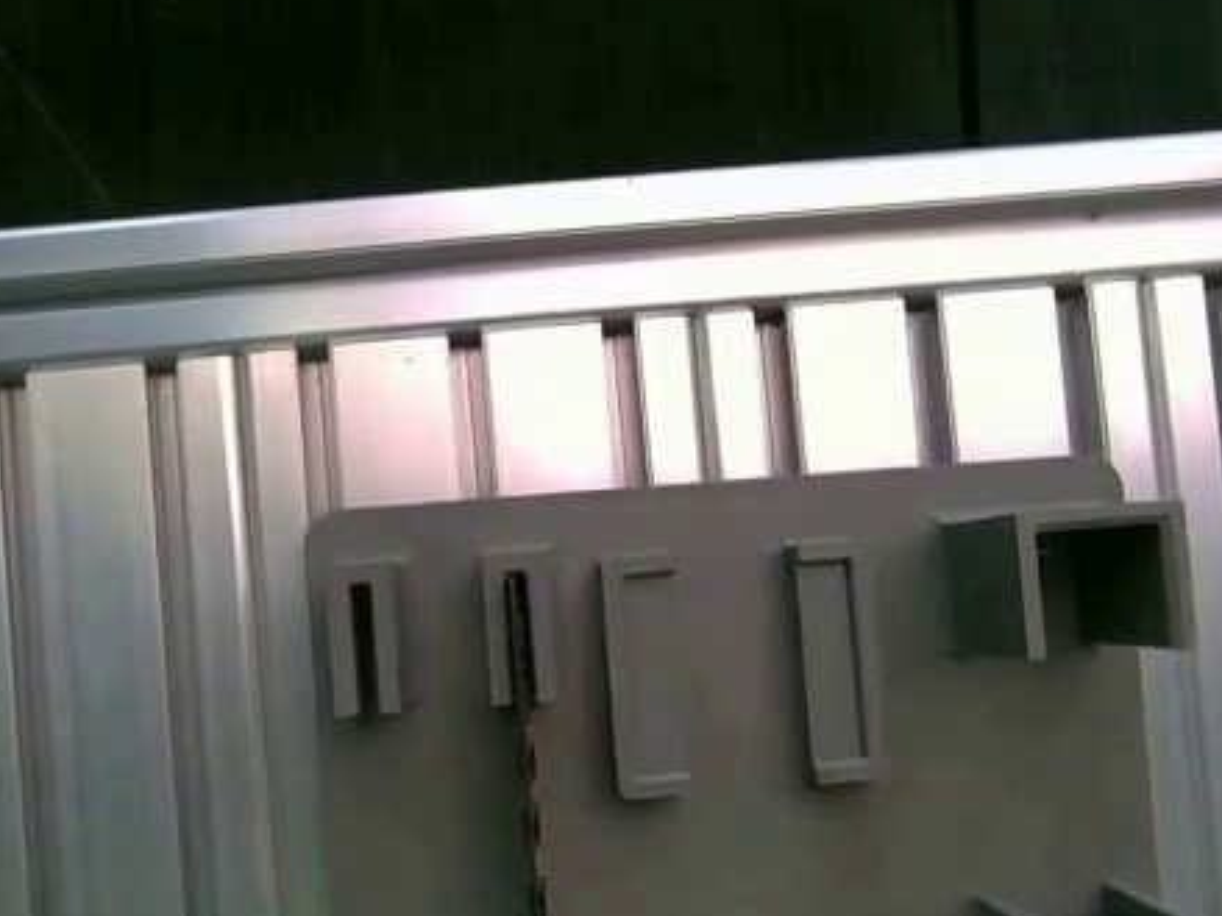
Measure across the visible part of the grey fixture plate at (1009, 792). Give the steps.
Actual span ≈ 20.6 cm
Edges: (332, 874), (1151, 815)
Apparent span = √((1151 - 332)² + (874 - 815)²) = 821 px
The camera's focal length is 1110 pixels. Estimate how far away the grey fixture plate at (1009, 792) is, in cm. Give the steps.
Depth = focal length · actual span / apparent span = 1110 · 20.6 / 821 = 27.9 cm
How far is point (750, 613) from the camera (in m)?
0.276
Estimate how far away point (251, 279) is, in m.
0.292
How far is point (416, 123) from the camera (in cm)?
110.9
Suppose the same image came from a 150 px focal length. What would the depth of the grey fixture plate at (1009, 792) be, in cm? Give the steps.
Depth = focal length · actual span / apparent span = 150 · 20.6 / 821 = 3.8 cm
